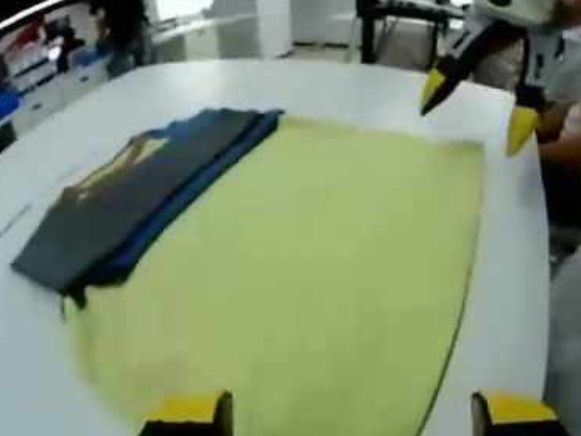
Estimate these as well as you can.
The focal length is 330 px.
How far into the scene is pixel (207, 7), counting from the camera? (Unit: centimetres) Approximately 396.0 cm.
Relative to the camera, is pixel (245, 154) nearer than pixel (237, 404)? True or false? false
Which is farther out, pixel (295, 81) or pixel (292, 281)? Pixel (295, 81) is farther.
